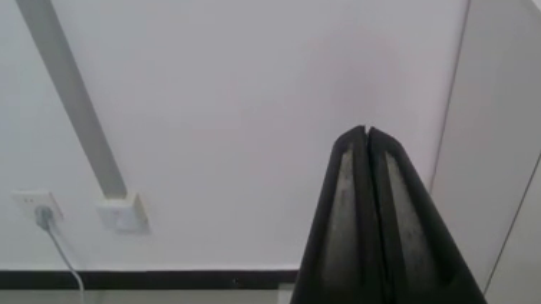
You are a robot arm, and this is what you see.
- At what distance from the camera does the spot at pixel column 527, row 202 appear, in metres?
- ~0.405 m
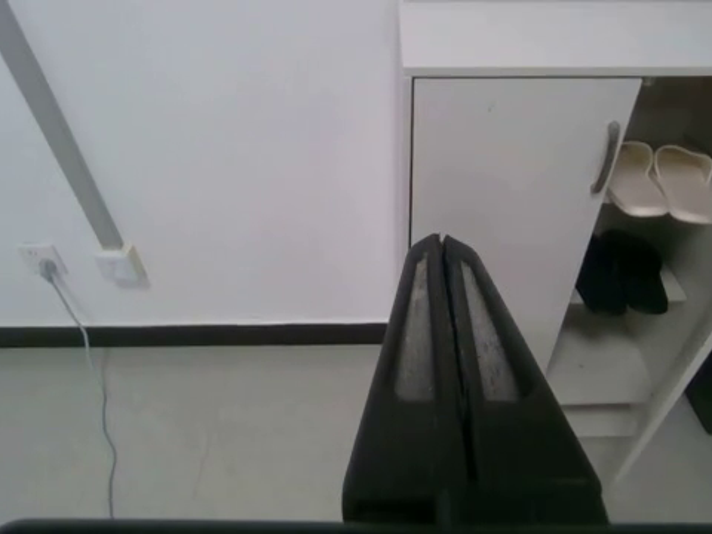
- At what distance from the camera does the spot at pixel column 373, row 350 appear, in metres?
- ~1.086 m
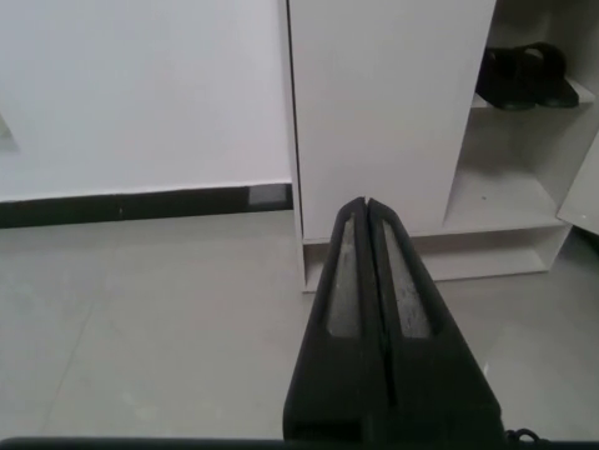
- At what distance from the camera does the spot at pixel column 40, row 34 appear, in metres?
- ~0.686 m
